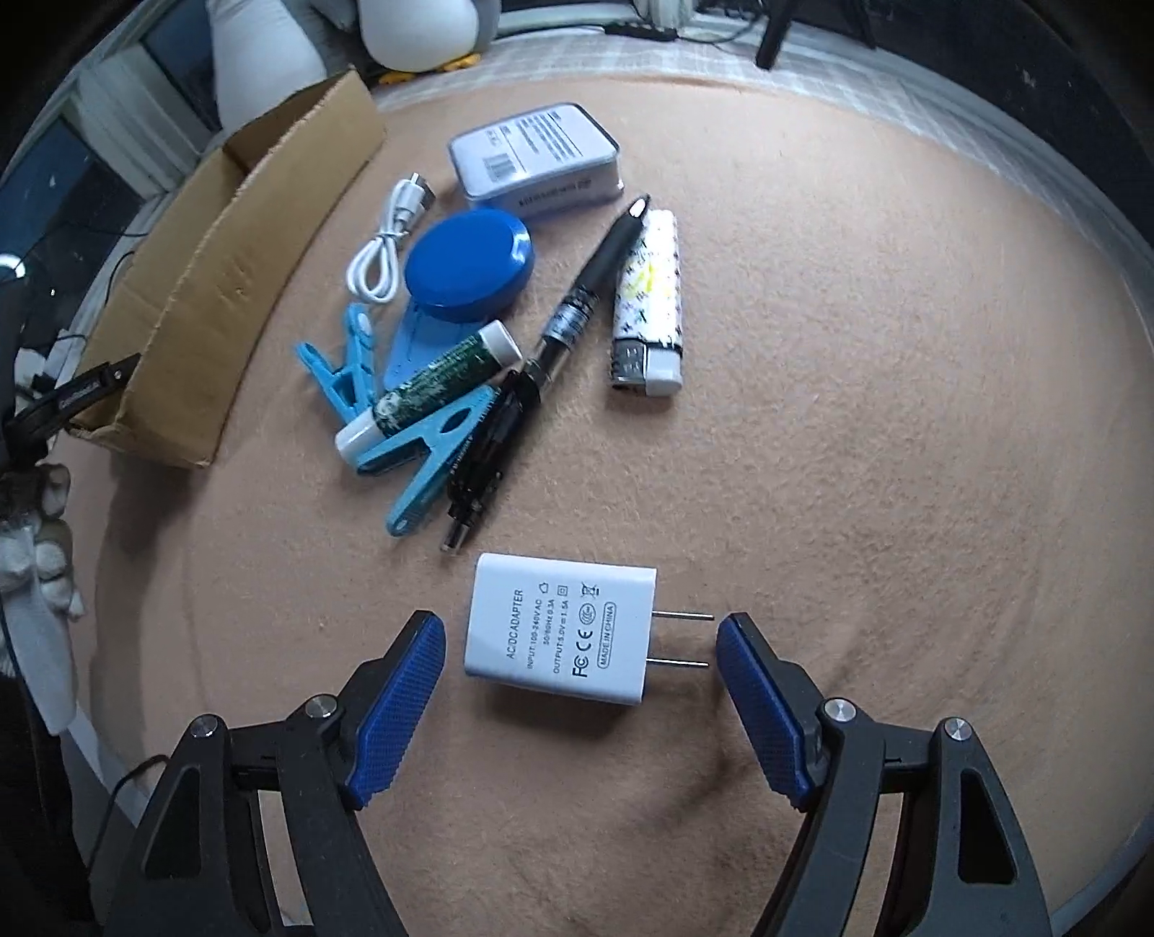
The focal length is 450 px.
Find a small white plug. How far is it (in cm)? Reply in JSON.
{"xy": [555, 625], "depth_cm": 10.8}
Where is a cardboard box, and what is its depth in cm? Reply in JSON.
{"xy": [246, 212], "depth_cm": 13.1}
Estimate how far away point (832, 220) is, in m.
0.153
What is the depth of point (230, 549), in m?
0.155
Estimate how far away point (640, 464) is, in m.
0.139
